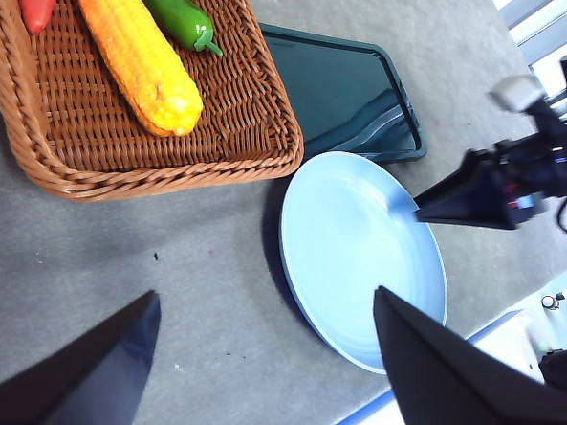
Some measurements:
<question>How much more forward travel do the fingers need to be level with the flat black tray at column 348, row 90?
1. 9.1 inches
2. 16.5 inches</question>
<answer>2</answer>
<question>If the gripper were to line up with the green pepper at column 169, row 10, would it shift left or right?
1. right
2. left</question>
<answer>2</answer>
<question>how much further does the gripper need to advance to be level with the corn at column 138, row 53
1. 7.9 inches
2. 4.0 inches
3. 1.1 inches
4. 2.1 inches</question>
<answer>1</answer>
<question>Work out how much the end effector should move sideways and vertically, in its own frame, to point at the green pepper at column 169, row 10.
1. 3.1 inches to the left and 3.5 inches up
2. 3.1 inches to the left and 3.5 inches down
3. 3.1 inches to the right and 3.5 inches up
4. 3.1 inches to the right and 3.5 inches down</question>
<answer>1</answer>
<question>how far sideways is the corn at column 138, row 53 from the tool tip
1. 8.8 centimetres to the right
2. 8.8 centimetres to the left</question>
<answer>2</answer>
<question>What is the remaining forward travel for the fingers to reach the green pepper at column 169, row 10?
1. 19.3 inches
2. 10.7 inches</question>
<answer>2</answer>
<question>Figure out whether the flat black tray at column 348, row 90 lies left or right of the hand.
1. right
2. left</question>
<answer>1</answer>
